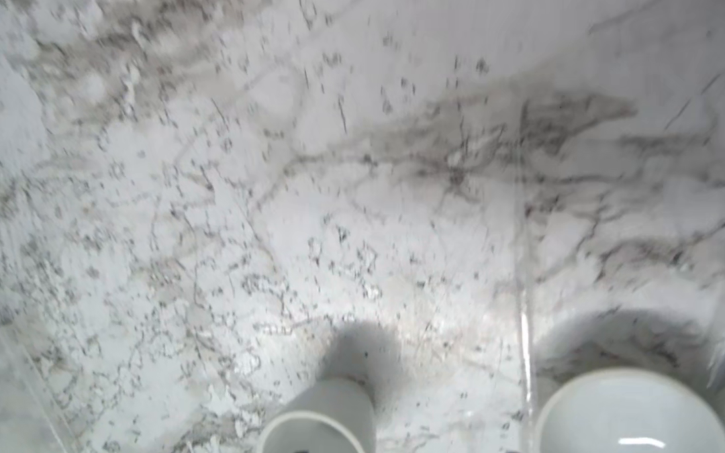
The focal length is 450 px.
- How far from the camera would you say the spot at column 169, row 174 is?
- 20.9 cm
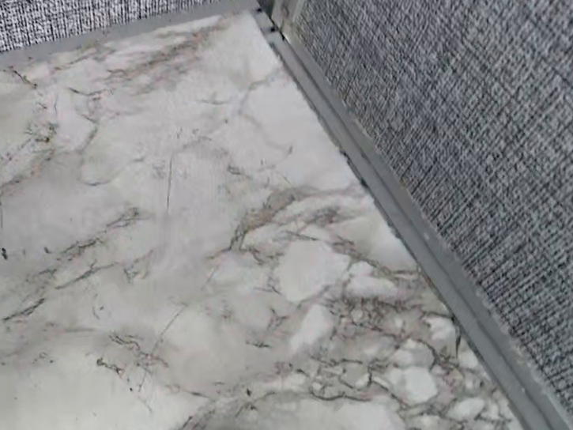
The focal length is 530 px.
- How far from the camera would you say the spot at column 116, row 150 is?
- 41.1 cm
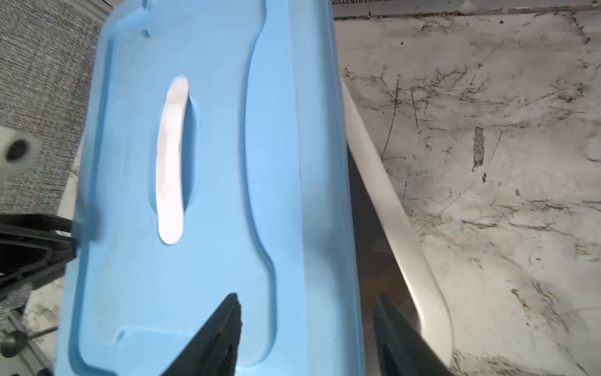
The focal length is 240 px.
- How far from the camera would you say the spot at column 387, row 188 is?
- 12.8 cm
